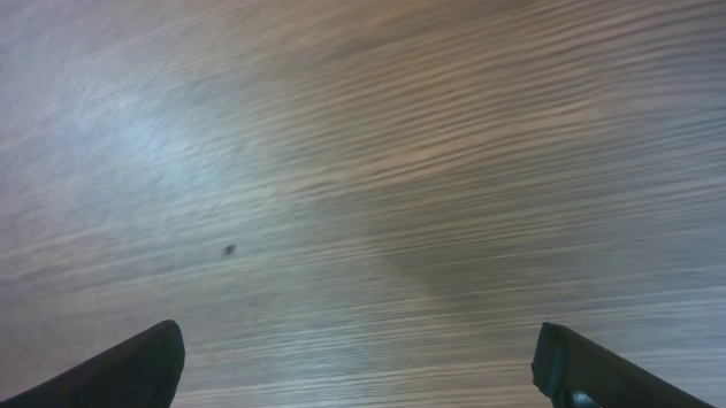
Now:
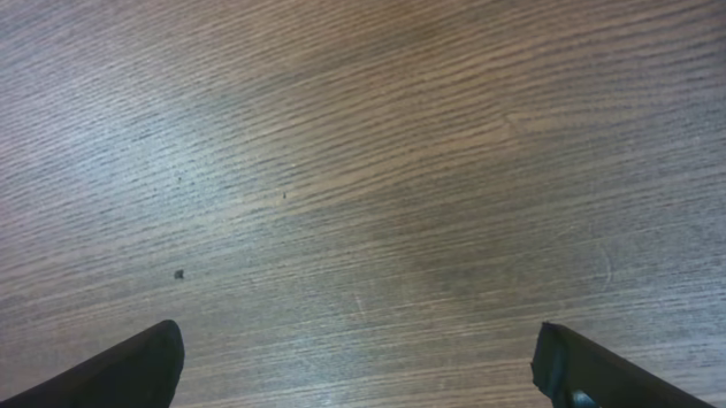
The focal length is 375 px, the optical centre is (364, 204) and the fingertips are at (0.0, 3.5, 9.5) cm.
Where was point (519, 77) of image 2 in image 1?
[624, 51]
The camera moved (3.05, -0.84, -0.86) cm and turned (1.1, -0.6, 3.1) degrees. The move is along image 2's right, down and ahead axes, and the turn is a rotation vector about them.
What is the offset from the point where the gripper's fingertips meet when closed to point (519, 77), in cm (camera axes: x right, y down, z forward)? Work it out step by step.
Match in image 1: (624, 51)
Lens distortion: small
Corrected for the turn = (624, 51) rotated by (-1.1, 0.6, -3.1) degrees = (619, 44)
Disparity in x = 619 - 519 = 100 px
Pixels from centre = 619 - 364 = 255 px
Depth = (focal length * move right - pixels from centre * move ahead) / disparity = (375 * 3.05 - 255 * (-0.86)) / 100 = (1143.75 - (-219.3)) / 100 = 1363.05 / 100 = 13.6 cm
Right of the camera = (x - centre x) * depth / focal length = (519 - 364) * 13.6 / 375 = 5.6 cm
Down from the camera = (y - centre y) * depth / focal length = (77 - 204) * 13.6 / 375 = -4.6 cm
Offset = (right, down, depth) - fingertips = (5.6, -4.6, 13.6) - (0.0, 3.5, 9.5) = (5.6, -8.1, 4.1) cm
Between the fingers? no
